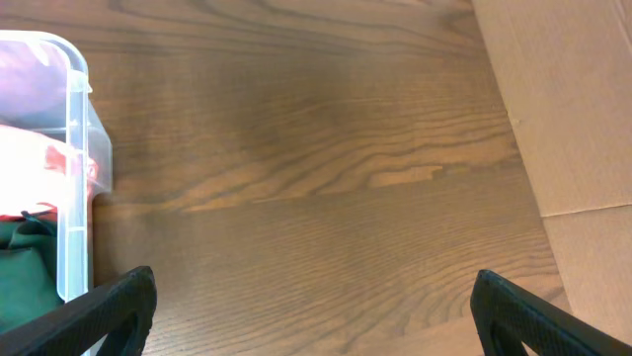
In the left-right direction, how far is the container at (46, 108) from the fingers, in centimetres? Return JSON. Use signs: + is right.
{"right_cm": -25}
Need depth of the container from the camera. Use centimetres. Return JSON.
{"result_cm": 29}
